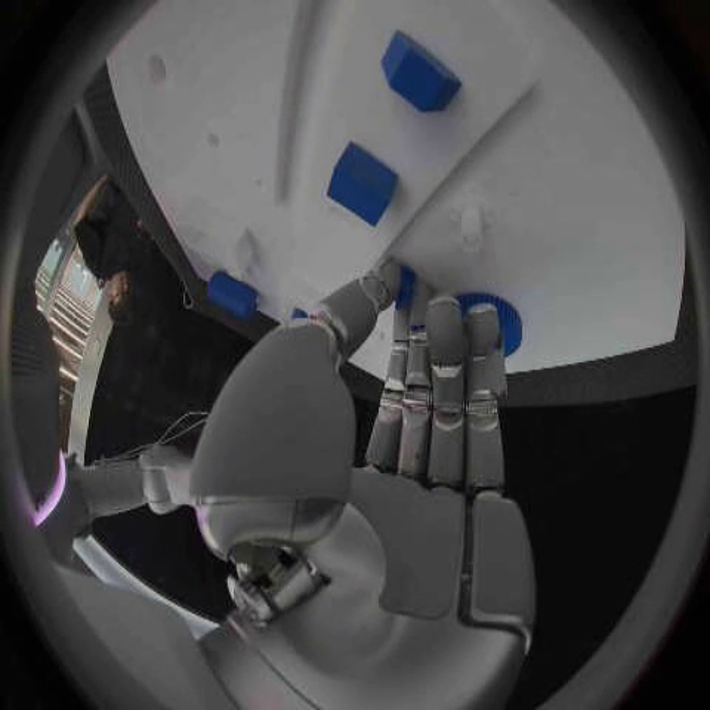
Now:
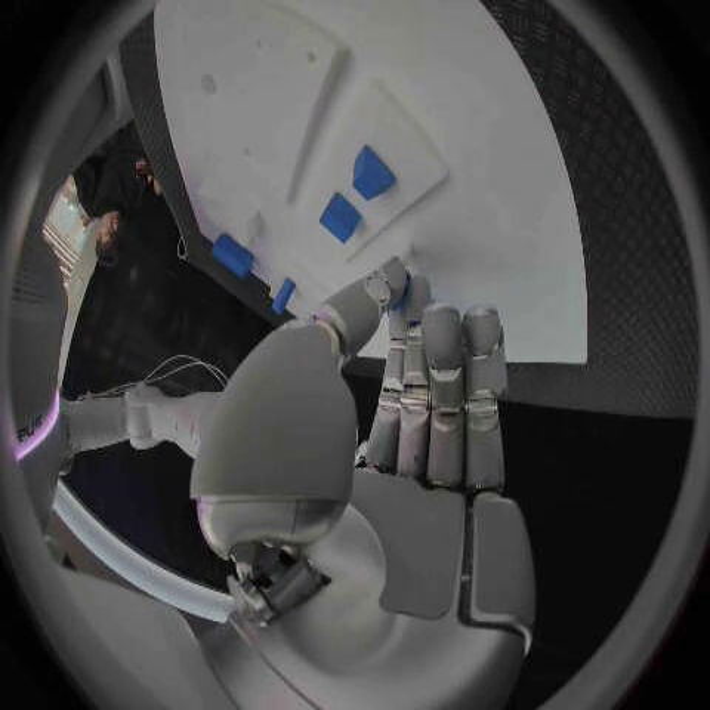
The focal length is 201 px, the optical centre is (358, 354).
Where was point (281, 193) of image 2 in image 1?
[268, 184]
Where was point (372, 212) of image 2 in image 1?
[416, 164]
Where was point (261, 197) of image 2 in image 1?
[246, 206]
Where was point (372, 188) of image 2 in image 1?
[426, 95]
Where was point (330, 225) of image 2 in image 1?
[346, 198]
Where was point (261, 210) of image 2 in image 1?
[249, 226]
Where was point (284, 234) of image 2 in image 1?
[285, 251]
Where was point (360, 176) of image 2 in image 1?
[399, 68]
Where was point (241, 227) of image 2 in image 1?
[232, 255]
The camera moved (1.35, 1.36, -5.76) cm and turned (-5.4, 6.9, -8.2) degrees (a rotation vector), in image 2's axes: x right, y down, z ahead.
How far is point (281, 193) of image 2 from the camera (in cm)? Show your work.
Match in image 1: (268, 184)
Lens distortion: too large to triangulate
Estimated depth ~ 13.1 cm
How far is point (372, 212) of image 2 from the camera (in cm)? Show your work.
Match in image 1: (416, 164)
Lens distortion: too large to triangulate
Estimated depth ~ 11.5 cm
